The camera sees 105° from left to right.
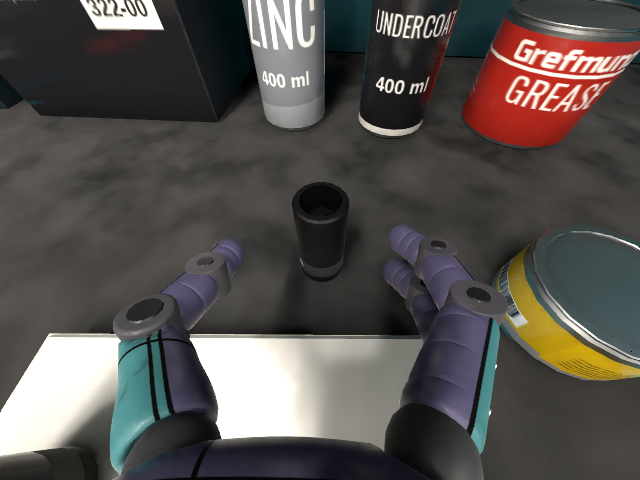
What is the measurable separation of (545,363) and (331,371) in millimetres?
111

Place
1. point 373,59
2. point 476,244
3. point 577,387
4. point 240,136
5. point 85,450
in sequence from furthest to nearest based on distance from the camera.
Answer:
1. point 240,136
2. point 373,59
3. point 476,244
4. point 577,387
5. point 85,450

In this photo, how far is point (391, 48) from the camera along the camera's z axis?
0.191 m

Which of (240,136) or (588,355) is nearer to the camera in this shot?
(588,355)

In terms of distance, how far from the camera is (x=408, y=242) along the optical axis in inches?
3.18

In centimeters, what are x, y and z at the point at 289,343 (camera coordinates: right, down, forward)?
(-1.5, 5.1, 12.0)

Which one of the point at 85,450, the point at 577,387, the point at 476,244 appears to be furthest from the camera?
the point at 476,244

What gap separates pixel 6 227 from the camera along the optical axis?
192 millimetres

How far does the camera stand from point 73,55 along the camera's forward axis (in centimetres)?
23.3

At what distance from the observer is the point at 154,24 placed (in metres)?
0.207

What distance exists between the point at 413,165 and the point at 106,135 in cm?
32.3

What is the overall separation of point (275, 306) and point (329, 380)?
57 mm

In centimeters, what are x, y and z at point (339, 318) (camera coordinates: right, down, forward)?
(1.2, 4.7, 14.7)

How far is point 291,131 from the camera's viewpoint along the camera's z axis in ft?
0.858

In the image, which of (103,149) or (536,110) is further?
(103,149)

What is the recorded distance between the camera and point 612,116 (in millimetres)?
270

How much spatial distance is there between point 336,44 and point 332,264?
39.5 centimetres

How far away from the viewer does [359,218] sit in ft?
0.629

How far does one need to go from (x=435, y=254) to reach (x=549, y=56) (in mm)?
228

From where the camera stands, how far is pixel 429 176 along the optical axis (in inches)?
8.60

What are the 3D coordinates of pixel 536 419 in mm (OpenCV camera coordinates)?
(104, 86, 117)

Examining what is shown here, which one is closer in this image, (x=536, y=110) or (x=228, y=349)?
(x=228, y=349)

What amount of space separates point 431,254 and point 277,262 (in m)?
0.117
